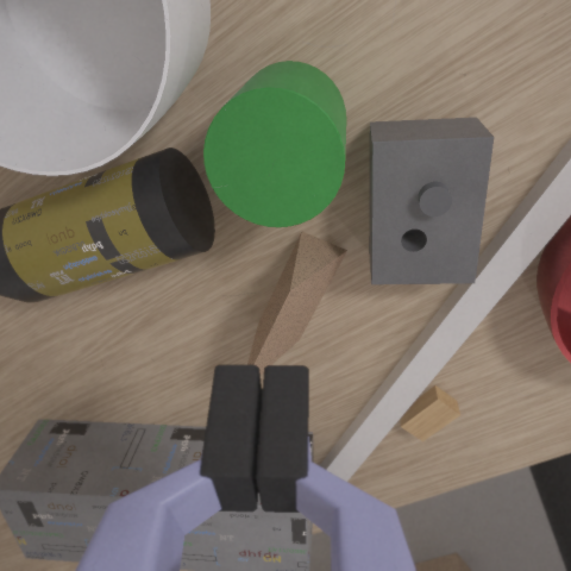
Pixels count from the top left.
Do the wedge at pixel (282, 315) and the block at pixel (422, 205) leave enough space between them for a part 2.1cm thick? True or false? false
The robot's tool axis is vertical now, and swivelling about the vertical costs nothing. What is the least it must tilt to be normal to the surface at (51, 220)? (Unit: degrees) 40 degrees
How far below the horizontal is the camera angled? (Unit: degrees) 58 degrees
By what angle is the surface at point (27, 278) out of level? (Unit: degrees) 11 degrees
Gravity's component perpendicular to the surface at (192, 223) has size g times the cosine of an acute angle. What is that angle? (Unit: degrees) 90 degrees
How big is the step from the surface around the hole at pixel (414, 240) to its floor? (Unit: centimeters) 2.0cm
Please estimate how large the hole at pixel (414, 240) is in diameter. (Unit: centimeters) 1.3cm
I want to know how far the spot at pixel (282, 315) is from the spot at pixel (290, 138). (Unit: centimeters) 9.2cm
